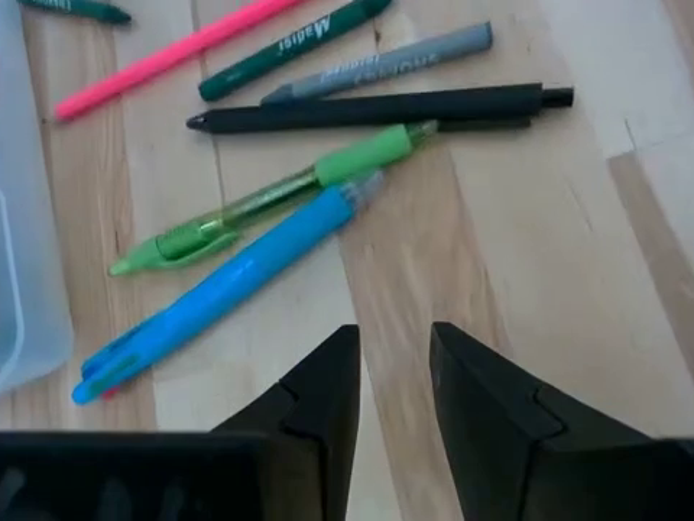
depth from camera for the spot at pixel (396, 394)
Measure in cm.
15.2
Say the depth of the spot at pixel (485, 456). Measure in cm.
7.1
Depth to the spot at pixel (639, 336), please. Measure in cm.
13.2
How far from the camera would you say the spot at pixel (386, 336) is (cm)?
15.7
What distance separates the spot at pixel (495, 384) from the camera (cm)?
7.3
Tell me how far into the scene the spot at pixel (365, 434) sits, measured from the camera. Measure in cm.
15.3
